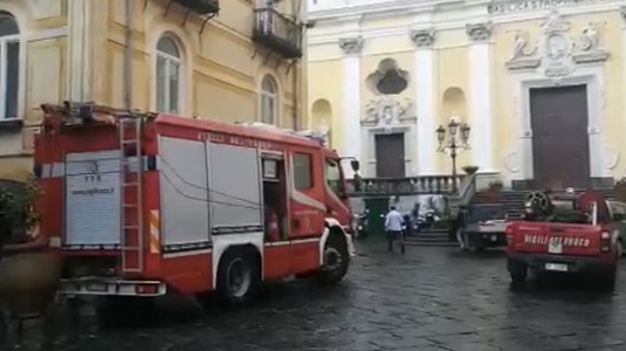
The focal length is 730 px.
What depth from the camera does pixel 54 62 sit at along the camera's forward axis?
1256 centimetres

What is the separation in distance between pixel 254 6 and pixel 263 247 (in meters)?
8.62

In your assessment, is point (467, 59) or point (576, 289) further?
point (467, 59)

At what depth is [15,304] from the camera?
847cm

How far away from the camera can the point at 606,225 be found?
39.9 ft

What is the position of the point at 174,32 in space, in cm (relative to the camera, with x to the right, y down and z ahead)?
(-273, -284, 1467)

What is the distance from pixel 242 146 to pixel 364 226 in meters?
19.0

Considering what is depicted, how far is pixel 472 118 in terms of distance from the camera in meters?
31.4

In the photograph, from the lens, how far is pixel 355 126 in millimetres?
33360

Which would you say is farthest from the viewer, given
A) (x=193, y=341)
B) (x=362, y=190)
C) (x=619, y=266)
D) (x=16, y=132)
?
(x=362, y=190)

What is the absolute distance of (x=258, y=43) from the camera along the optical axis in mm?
17811

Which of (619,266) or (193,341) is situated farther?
(619,266)

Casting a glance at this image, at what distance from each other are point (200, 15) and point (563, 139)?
20.3 m

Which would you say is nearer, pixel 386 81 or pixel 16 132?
pixel 16 132

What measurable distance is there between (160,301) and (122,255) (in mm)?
2340

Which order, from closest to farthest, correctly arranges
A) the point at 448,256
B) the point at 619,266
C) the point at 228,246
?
the point at 228,246, the point at 619,266, the point at 448,256

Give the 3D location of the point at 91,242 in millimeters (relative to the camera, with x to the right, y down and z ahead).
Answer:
(-2851, 868, 9633)

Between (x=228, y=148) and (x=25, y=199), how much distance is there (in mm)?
2706

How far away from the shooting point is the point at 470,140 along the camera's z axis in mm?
31076

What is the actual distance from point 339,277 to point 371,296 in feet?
6.21

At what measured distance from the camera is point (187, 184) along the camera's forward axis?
31.5ft

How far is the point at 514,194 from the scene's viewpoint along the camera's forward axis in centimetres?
2805

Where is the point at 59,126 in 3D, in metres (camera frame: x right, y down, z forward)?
(-3.39, -0.65, 9.97)
